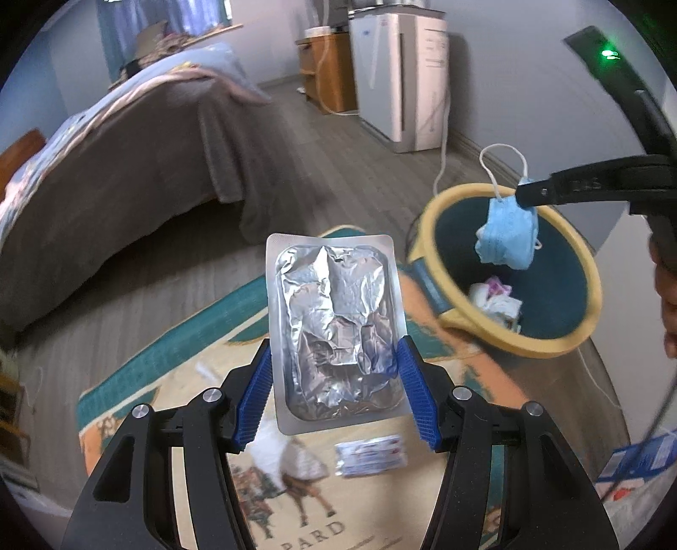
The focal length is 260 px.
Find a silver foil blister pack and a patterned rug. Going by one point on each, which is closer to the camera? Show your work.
Silver foil blister pack: pixel (334, 330), depth ≈ 11.3 cm
Patterned rug: pixel (178, 351), depth ≈ 24.7 cm
Comparison: 11.3 < 24.7
Answer: silver foil blister pack
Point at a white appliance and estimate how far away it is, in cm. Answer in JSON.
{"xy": [402, 81], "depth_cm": 68.6}
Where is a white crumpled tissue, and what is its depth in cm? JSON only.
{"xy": [288, 457], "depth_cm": 16.5}
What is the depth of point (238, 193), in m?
0.568
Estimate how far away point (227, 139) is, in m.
0.492
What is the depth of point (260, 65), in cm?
204.0
